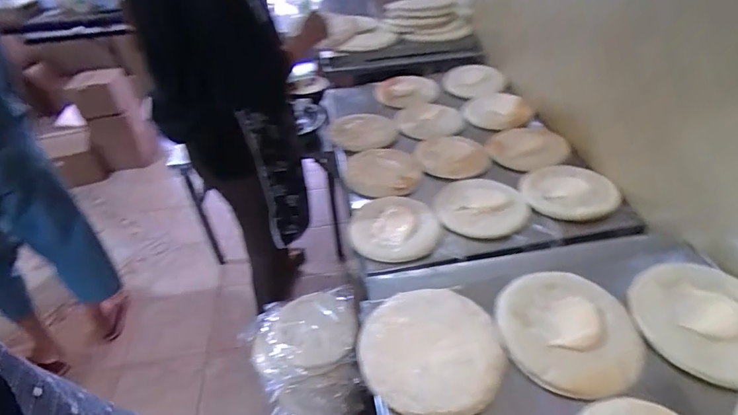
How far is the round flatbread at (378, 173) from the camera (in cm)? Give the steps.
Opposite edges: (343, 178), (422, 171)
True size ≈ 20.9 cm
Size in the image = sqrt((422 - 343)^2 + (178 - 171)^2) = 79 px
Focal length ≈ 430 px
Distance from the camera = focal length * true size / size in the image = 430 * 20.9 / 79 = 113.8 cm
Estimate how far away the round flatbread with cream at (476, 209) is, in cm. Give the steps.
Opposite edges: (434, 209), (531, 209)
True size ≈ 22.6 cm
Size in the image = 531 - 434 = 97 px
Distance from the camera = focal length * true size / size in the image = 430 * 22.6 / 97 = 100.2 cm
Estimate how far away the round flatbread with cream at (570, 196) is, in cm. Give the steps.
Opposite edges: (518, 188), (622, 198)
True size ≈ 24.6 cm
Size in the image = sqrt((622 - 518)^2 + (198 - 188)^2) = 104 px
Distance from the camera = focal length * true size / size in the image = 430 * 24.6 / 104 = 101.7 cm
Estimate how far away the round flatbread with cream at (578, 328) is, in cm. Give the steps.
Opposite edges: (501, 335), (640, 335)
True size ≈ 20.6 cm
Size in the image = 640 - 501 = 139 px
Distance from the camera = focal length * true size / size in the image = 430 * 20.6 / 139 = 63.7 cm
